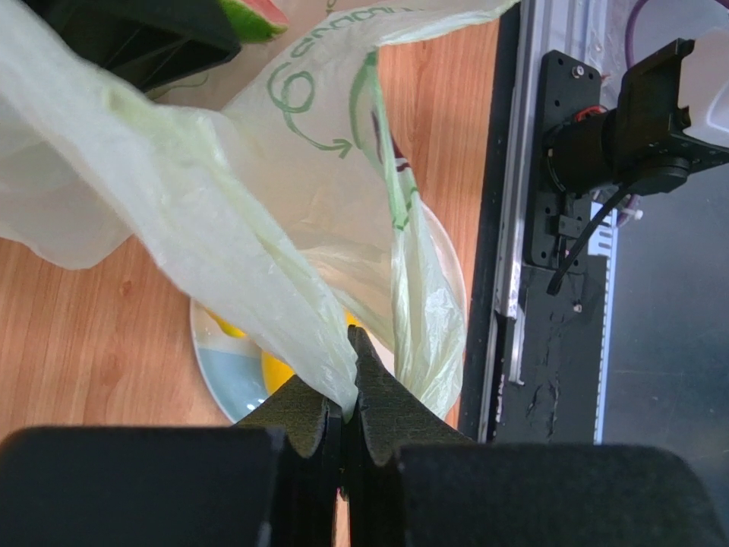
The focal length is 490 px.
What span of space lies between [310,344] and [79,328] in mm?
245

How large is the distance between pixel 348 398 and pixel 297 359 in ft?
0.041

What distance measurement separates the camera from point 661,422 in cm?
51.2

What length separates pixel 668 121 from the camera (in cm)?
32.4

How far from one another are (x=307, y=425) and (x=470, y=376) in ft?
1.192

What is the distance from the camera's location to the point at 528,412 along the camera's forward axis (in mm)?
434

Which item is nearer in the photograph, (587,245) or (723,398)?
(587,245)

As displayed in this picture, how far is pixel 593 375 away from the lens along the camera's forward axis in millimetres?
468

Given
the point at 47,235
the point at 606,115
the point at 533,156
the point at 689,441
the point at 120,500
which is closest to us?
the point at 120,500

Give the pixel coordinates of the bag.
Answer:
[197,194]

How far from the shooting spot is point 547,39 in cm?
46.4

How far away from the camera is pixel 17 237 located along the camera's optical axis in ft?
0.874

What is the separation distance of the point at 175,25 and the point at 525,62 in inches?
14.74

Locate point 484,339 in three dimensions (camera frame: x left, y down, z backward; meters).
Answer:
(-0.104, 0.057, -0.432)

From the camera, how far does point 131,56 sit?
17.9 centimetres

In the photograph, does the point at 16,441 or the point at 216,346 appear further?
the point at 216,346

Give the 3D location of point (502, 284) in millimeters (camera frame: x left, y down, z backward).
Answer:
(-120, 10, -435)

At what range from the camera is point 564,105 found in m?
0.458
